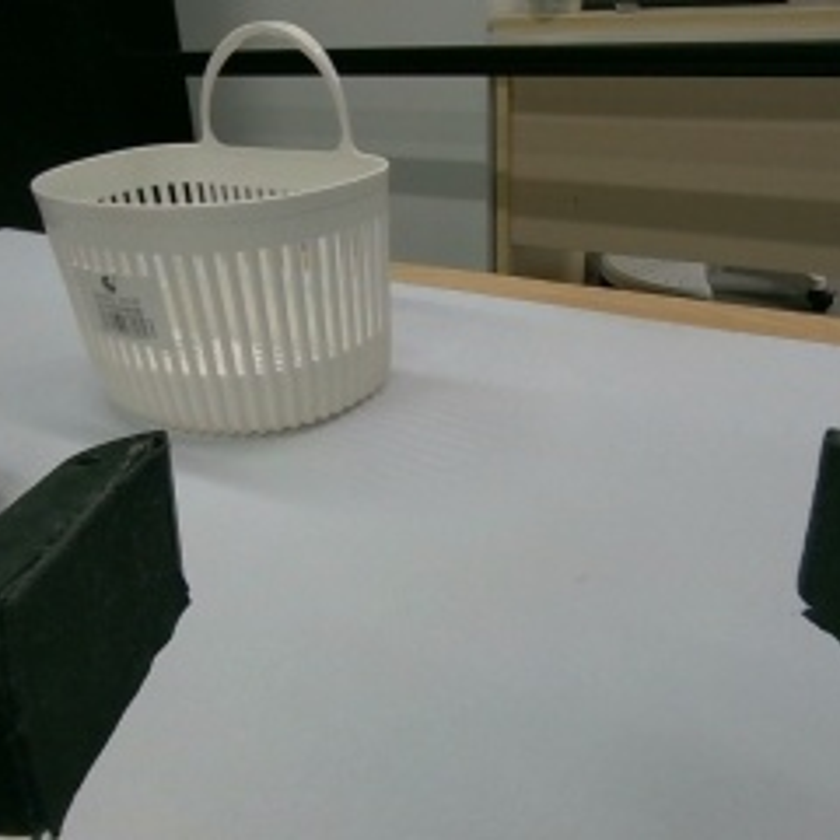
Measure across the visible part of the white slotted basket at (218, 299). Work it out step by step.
True size ≈ 14.8 cm
Edge pixels: (78, 325), (388, 170)
Size in pixels = √((388 - 78)² + (325 - 170)²) = 347 px
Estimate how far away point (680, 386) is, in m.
0.35
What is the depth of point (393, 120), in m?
1.53
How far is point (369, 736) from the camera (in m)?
0.19
